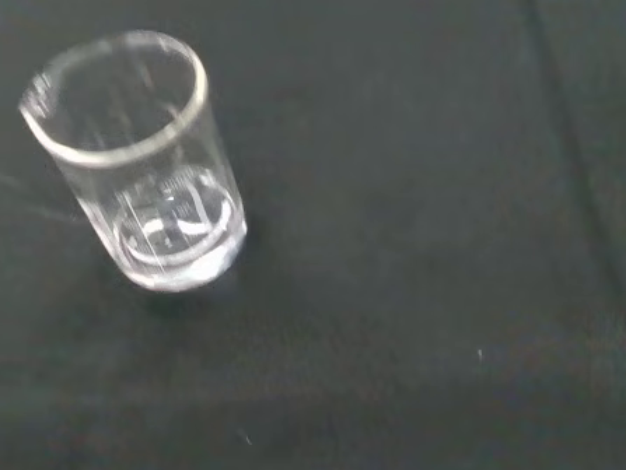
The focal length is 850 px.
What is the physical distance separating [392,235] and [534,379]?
0.295 feet

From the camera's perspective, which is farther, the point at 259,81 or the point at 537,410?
the point at 259,81

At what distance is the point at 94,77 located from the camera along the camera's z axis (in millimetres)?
354

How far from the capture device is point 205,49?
0.48 metres

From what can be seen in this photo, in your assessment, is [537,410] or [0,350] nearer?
[537,410]

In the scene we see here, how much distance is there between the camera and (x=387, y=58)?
456mm

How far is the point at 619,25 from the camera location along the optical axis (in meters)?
0.45

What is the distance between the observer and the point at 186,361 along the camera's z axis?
36.6 cm

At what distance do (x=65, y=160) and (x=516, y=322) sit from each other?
19.2cm

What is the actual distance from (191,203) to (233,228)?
37 millimetres

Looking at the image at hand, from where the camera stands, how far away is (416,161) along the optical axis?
16.25 inches

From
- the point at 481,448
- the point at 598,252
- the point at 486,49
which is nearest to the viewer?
the point at 481,448

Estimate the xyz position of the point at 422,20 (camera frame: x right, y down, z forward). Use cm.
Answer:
(6.0, -11.9, 46.9)

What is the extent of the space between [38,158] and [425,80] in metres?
0.20

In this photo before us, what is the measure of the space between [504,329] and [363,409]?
0.07 metres

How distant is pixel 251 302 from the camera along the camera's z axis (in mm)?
379

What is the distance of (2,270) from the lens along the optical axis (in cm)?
40.6

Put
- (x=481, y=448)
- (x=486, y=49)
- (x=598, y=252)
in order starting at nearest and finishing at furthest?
(x=481, y=448) → (x=598, y=252) → (x=486, y=49)

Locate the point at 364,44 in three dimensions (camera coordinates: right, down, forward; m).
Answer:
(0.028, -0.105, 0.465)

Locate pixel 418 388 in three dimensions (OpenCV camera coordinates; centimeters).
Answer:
(4.2, 6.2, 34.7)

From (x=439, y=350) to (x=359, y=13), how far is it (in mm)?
215

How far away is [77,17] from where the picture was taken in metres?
0.51
